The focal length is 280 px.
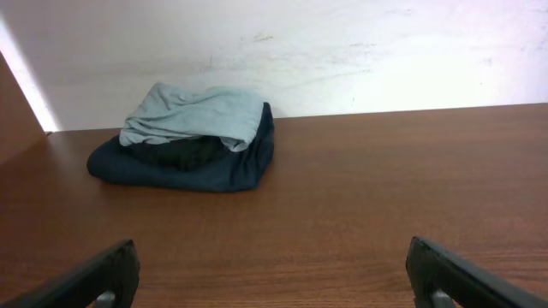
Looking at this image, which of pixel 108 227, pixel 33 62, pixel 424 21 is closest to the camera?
pixel 108 227

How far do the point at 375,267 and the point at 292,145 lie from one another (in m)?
0.273

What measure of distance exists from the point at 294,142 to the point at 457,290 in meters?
0.455

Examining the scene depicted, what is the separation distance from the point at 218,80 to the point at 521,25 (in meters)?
0.593

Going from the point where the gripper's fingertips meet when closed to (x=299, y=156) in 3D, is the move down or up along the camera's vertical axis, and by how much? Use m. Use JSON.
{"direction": "up", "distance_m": 0.030}

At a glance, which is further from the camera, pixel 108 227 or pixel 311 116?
pixel 311 116

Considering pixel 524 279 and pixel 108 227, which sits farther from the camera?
pixel 108 227

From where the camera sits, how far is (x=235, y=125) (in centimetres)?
41.7

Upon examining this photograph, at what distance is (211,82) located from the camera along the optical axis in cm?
59.1

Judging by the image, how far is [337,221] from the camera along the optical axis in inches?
13.30

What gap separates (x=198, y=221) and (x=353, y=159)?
0.258 m

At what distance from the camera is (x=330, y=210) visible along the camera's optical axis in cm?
35.5

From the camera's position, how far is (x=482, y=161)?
1.391ft

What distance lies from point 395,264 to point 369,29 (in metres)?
0.436

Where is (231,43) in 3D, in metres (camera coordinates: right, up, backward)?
(-0.085, 0.221, -0.550)

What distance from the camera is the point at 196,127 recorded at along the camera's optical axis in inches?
16.32

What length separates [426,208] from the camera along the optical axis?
1.133 feet

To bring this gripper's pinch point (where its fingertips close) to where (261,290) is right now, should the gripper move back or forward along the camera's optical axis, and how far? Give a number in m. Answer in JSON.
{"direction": "forward", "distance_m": 0.171}

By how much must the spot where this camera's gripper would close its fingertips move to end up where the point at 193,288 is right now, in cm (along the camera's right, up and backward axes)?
(-7.9, -9.9, -17.7)

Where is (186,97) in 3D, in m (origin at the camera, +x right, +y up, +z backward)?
(-0.153, 0.098, -0.483)

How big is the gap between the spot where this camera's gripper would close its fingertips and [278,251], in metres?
0.222

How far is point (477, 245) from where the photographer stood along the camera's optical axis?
0.292 m

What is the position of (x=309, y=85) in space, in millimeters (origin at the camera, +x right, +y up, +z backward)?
(75, 147, -589)

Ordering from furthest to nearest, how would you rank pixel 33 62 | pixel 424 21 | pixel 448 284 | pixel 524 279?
pixel 33 62, pixel 424 21, pixel 524 279, pixel 448 284

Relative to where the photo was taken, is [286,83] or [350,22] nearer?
[350,22]

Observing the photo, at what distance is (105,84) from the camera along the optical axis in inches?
23.60

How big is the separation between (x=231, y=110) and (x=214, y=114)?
1.14 inches
